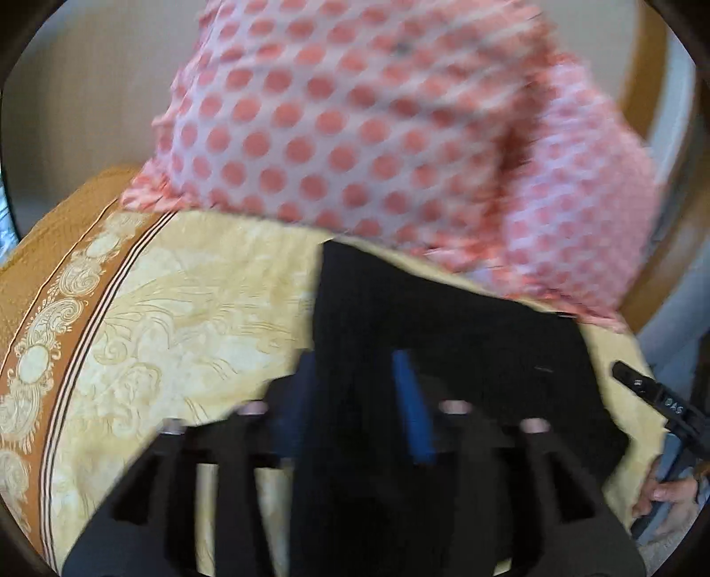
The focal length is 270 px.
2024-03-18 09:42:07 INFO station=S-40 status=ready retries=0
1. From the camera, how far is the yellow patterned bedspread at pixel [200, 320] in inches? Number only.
6.9
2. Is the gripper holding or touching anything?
The gripper's jaws look open and don't appear to be holding anything, though the blur makes it hard to tell whether they touch the black cloth.
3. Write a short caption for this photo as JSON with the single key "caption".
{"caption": "A dark piece of fabric lying on a bed, with a gripper in front of it"}
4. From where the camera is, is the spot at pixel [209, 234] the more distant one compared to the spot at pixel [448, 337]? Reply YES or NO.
YES
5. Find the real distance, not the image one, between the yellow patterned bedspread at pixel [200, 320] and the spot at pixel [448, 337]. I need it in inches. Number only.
7.1
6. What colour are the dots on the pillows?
Pinkish red
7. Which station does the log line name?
S-40
